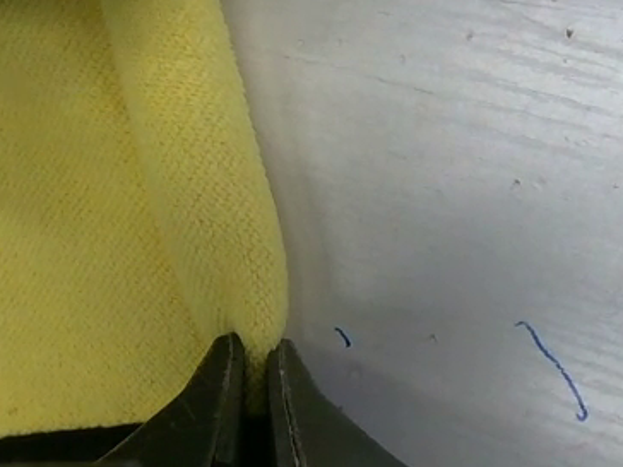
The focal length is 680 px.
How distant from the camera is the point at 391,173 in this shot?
147 millimetres

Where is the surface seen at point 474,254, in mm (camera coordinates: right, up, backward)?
(34, -4, -144)

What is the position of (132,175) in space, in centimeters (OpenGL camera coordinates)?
(-4.1, 1.3, -15.1)

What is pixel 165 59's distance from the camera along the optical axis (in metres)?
0.137

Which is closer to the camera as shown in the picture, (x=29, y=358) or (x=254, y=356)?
(x=254, y=356)

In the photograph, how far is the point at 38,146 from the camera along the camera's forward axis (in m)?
0.155

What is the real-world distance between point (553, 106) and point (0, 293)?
0.437ft

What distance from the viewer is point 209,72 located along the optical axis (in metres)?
0.139

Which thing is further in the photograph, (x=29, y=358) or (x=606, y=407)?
(x=29, y=358)

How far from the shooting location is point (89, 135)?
0.500 ft

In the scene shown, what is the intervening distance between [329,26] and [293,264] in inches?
2.06

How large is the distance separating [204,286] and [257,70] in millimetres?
50

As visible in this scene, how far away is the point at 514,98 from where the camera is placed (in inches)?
5.51

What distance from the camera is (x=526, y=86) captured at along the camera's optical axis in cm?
13.9

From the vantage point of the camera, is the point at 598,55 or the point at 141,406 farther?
the point at 141,406

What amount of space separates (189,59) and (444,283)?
71 mm

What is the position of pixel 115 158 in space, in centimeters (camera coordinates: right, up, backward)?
(-4.5, 1.7, -15.1)

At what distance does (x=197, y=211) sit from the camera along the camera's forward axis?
0.452 ft

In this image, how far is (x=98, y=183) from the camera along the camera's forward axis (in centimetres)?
15.3

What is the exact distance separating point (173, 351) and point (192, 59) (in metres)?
0.066

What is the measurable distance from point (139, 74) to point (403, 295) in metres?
0.073
